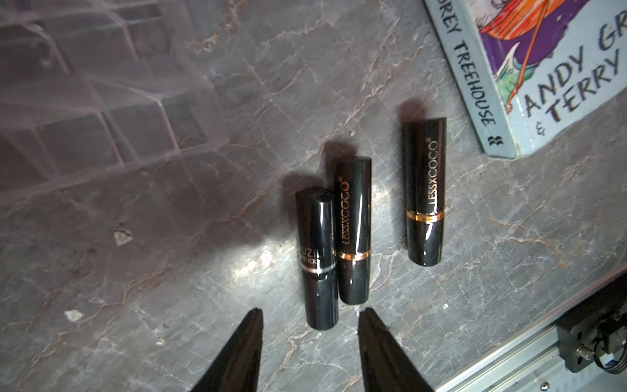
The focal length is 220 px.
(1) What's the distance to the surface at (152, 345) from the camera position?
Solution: I'd estimate 12.6 centimetres.
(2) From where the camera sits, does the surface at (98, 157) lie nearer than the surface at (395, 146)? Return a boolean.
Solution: True
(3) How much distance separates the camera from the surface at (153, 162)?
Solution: Around 10.3 centimetres.
